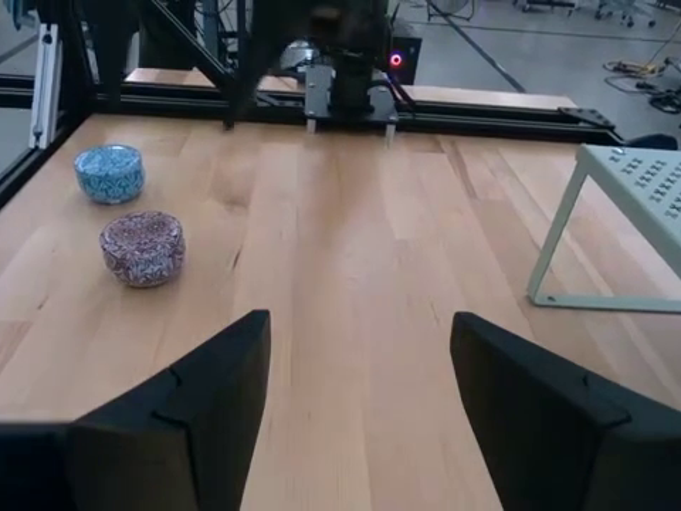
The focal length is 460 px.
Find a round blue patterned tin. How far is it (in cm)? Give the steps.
Pixel: (108, 163)
Edge pixels: (79, 181), (143, 168)
Size in pixels = sqrt((143 - 79)**2 + (181 - 168)**2) = 65 px
True size ~ 5.9 cm
Distance = focal length * true size / size in pixels = 460 * 5.9 / 65 = 41.8 cm
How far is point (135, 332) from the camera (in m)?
0.333
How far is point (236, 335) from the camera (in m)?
0.090
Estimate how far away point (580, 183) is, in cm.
32.1
